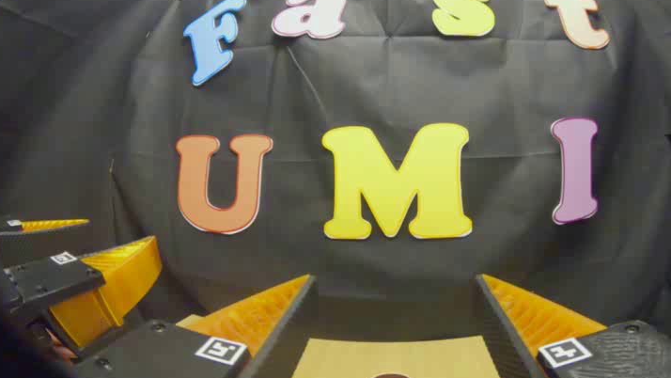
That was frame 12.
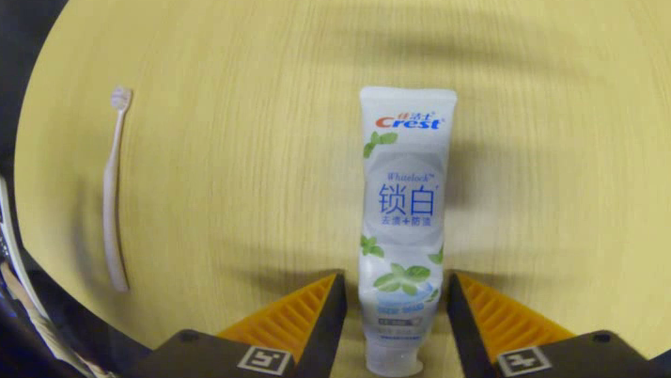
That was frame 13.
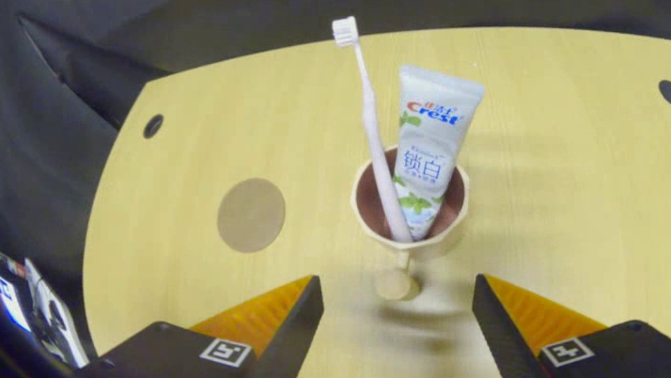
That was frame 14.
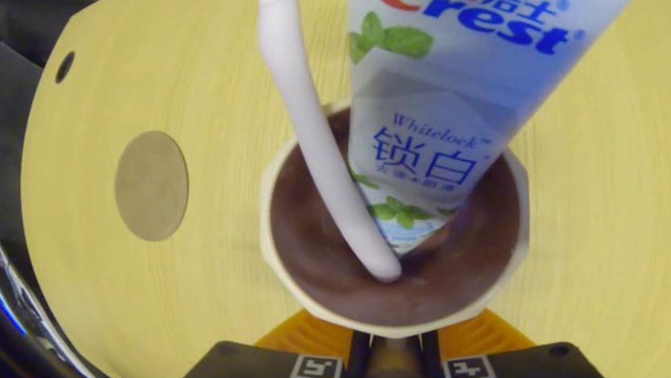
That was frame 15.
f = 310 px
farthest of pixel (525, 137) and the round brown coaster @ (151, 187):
the round brown coaster @ (151, 187)
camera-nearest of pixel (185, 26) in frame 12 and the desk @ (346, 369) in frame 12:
the desk @ (346, 369) in frame 12
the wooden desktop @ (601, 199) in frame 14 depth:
205 millimeters
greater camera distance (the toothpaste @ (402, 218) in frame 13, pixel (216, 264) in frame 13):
pixel (216, 264) in frame 13
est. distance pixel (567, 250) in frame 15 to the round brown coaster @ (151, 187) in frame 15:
288 millimeters
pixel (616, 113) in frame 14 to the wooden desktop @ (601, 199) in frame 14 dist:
131 millimeters
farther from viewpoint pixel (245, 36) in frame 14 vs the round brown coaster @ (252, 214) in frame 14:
pixel (245, 36) in frame 14
